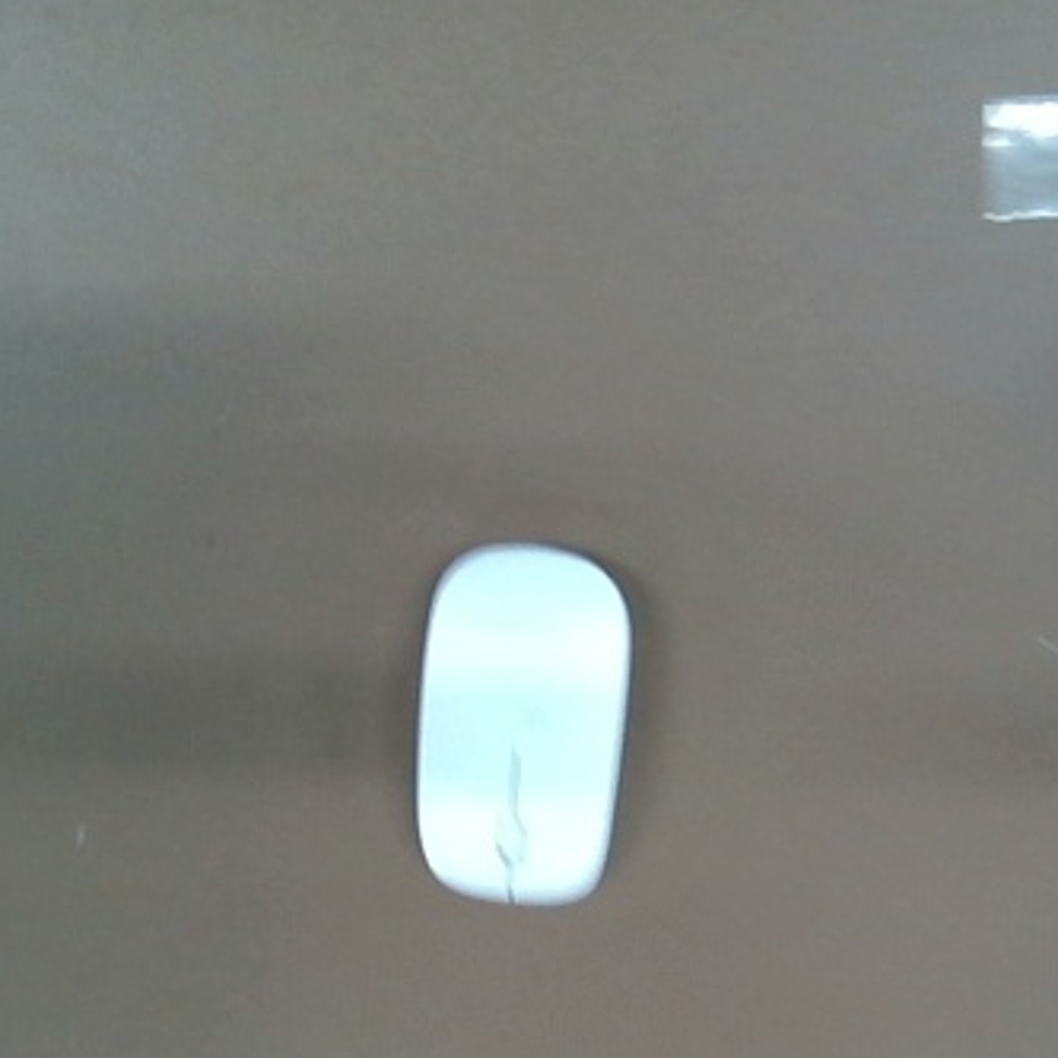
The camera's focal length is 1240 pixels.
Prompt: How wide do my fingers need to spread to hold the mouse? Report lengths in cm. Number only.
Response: 6.0

